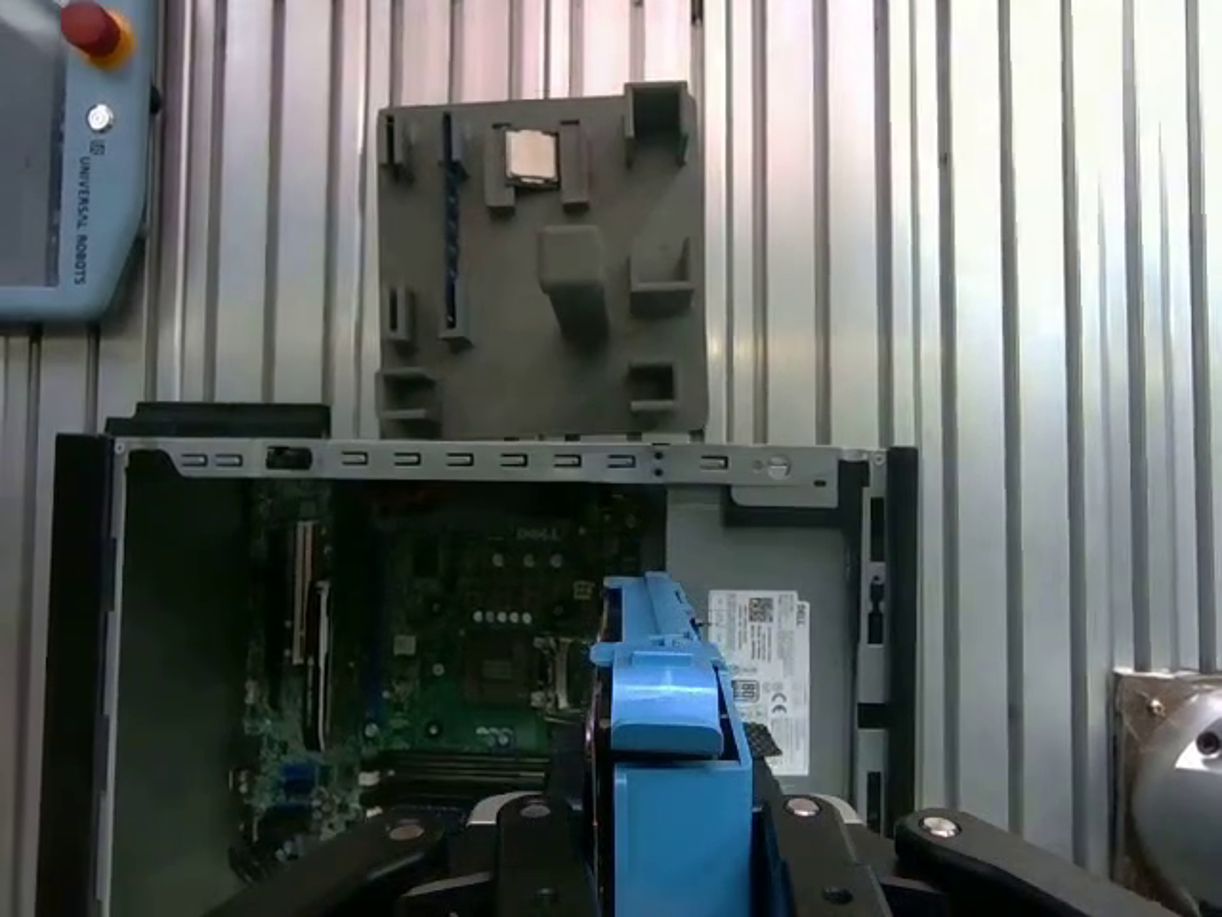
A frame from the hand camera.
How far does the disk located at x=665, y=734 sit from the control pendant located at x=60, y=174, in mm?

544 millimeters.

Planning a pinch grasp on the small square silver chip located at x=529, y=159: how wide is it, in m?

0.032 meters.

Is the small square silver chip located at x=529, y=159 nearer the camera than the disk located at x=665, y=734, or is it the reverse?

The disk.

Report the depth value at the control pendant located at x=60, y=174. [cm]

46.9 centimeters.

